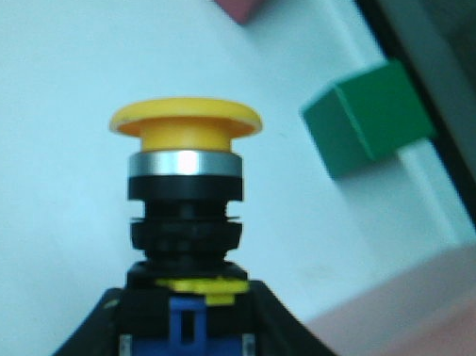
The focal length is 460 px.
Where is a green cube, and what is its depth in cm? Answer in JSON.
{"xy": [370, 115], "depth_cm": 27.0}
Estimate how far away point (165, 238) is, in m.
0.098
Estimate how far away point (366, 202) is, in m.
0.316
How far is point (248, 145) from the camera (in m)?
0.305
